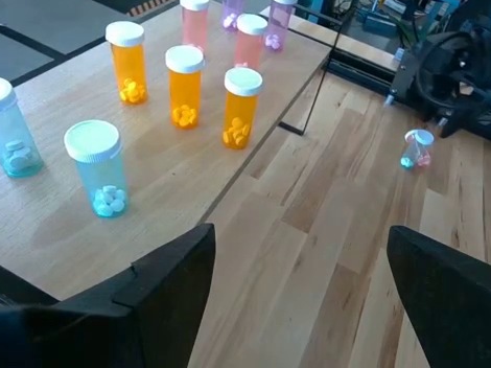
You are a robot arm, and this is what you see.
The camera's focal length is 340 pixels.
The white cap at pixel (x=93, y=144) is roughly 2.8 cm across.
